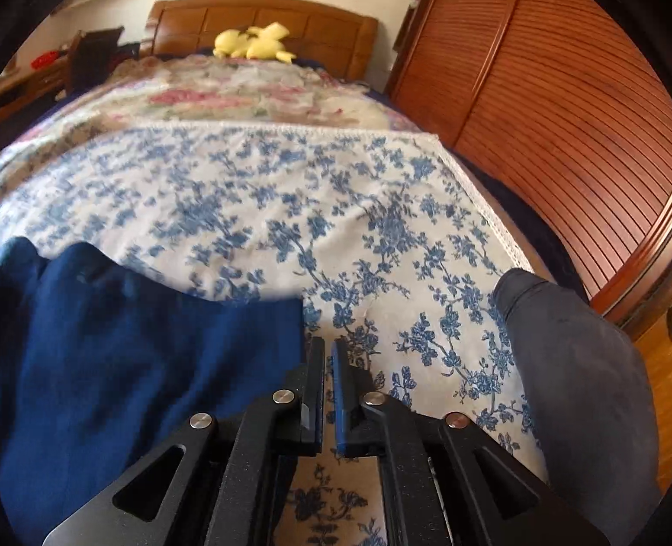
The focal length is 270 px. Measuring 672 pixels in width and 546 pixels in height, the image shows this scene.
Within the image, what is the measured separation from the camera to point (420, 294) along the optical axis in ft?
0.841

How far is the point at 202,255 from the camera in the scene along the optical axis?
22.1cm

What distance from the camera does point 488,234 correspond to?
340mm

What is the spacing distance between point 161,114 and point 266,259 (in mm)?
549

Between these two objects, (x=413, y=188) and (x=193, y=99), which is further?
(x=193, y=99)

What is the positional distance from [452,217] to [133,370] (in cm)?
40.3

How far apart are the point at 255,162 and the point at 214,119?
0.248 m

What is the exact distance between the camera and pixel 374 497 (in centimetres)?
12.3

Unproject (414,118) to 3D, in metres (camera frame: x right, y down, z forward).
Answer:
(0.352, -0.680, 0.999)

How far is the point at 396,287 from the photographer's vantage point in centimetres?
25.7

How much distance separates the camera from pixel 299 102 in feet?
2.250

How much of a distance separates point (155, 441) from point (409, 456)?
0.469ft

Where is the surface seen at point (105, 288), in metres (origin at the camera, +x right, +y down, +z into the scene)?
(-0.176, 0.012, 0.148)

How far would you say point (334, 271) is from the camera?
251 mm

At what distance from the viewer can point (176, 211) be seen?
0.251 meters

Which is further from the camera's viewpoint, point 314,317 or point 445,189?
point 445,189

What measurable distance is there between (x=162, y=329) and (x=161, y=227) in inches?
5.15

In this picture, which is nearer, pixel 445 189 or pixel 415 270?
pixel 415 270

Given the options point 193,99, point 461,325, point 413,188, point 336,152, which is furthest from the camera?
point 193,99

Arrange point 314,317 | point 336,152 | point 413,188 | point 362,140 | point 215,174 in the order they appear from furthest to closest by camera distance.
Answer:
point 362,140
point 336,152
point 413,188
point 215,174
point 314,317

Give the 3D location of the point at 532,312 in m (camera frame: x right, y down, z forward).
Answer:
(0.177, 0.034, 0.190)

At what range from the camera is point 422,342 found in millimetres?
217

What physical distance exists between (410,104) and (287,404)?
1320mm
